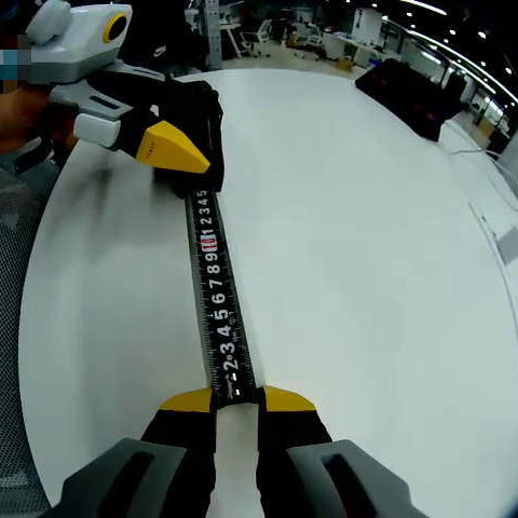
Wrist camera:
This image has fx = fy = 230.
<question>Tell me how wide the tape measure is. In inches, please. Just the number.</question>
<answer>0.9</answer>
